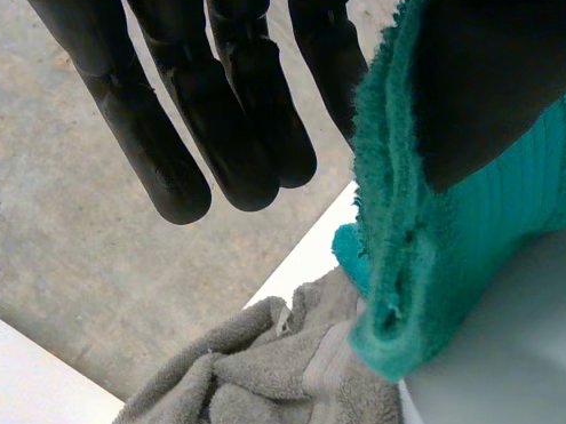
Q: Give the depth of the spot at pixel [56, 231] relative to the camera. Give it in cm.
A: 62.0 centimetres
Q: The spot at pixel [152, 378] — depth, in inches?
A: 15.8 inches
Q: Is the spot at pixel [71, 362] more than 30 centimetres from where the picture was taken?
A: Yes
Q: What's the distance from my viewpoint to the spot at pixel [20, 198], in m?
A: 0.608 metres
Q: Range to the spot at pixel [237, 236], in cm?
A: 66.6 centimetres
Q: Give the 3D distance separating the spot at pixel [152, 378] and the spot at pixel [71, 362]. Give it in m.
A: 0.305 metres
